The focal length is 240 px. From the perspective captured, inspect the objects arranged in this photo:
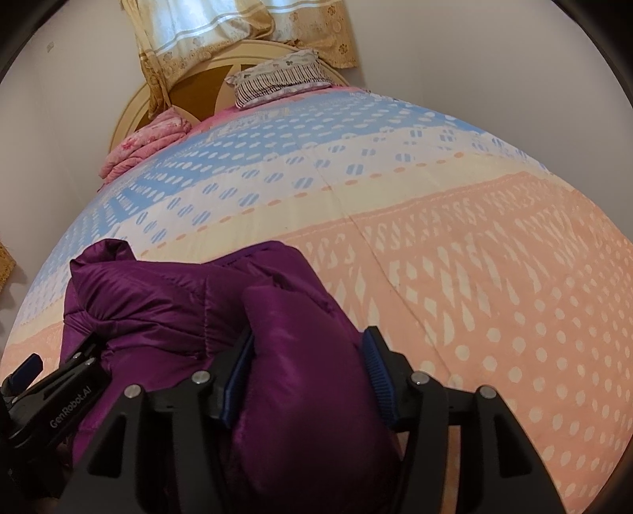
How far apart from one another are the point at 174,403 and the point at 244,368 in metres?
0.030

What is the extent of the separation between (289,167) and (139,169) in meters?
0.871

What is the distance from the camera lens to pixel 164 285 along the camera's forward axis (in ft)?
0.374

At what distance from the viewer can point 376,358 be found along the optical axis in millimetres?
86

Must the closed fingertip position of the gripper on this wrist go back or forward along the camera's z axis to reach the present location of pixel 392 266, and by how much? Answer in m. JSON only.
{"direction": "forward", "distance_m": 0.044}

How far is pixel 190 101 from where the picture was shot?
3.924 ft

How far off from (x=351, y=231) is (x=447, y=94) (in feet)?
5.344

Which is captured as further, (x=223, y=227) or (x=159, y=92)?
(x=159, y=92)

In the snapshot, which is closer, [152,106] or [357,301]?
[357,301]

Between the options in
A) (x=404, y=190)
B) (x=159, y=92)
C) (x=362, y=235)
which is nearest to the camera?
(x=362, y=235)

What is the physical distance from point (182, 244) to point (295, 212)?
0.144 m

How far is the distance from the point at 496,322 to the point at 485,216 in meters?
0.117

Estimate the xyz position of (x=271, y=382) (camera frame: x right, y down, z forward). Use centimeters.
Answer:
(-1.3, 3.8, 7.6)

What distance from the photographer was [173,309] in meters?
0.110

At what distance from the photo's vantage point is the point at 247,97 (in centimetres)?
106.6

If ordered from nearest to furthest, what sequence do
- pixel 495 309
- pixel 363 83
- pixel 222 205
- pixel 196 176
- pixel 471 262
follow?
pixel 495 309, pixel 471 262, pixel 222 205, pixel 196 176, pixel 363 83

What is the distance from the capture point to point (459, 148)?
28.8 centimetres

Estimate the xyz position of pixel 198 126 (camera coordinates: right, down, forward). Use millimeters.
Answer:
(-644, -837, 1129)

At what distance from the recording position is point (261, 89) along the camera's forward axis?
1.072m

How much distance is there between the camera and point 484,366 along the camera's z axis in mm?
102

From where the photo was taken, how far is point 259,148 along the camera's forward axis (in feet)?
1.475

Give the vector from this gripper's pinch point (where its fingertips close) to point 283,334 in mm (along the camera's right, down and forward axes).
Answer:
(-11, -12, -39)

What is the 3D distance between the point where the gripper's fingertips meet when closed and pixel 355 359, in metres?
0.041

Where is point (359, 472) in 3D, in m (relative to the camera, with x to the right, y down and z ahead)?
(0.016, 0.063, 0.056)

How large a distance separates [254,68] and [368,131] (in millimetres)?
1276

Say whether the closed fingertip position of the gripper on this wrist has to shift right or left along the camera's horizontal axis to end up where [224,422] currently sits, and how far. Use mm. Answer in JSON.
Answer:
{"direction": "left", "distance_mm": 26}

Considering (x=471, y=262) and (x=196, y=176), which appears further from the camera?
(x=196, y=176)
